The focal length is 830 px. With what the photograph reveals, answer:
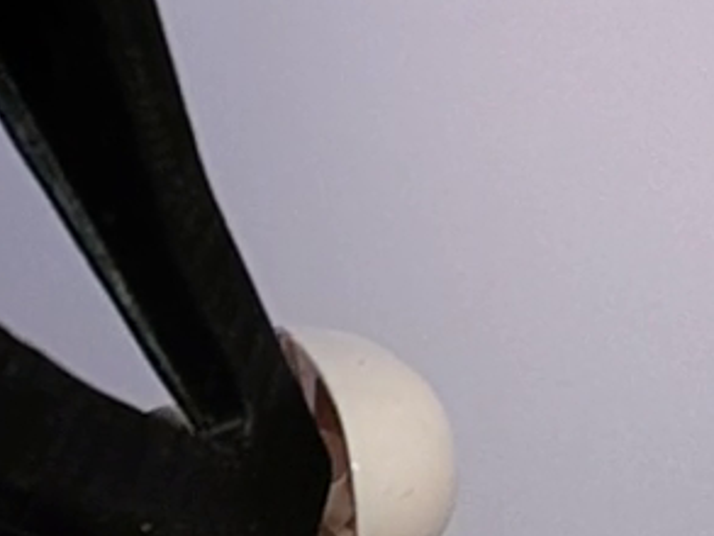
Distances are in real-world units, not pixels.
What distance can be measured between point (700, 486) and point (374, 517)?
542mm

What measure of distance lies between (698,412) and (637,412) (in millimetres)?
45

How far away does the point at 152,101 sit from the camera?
0.209 ft

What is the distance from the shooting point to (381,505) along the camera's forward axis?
0.074 m

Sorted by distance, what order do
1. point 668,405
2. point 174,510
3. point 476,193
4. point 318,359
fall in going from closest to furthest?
point 174,510
point 318,359
point 668,405
point 476,193

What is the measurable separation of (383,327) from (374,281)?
0.034 m

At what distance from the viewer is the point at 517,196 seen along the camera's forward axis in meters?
0.591

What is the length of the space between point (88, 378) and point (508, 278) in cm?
32.8

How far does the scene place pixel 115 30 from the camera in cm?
6.1

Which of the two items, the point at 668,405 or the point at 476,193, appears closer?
the point at 668,405

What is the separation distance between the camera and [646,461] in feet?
1.807

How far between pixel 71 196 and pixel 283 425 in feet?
0.092

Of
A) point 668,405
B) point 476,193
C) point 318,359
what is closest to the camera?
point 318,359

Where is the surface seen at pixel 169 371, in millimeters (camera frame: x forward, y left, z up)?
(72, 16, -9)

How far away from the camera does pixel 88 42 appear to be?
6.2cm

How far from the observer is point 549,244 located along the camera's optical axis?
1.912 ft

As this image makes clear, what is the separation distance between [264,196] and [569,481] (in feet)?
1.002

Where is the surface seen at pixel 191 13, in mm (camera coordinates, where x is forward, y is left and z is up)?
(656, 134, 211)

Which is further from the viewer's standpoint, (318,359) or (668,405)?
(668,405)

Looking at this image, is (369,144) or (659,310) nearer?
(659,310)

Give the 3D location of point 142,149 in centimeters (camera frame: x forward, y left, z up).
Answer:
(6.4, 1.7, 0.9)

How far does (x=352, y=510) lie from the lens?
2.94 inches

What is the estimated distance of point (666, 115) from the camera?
1.899 feet
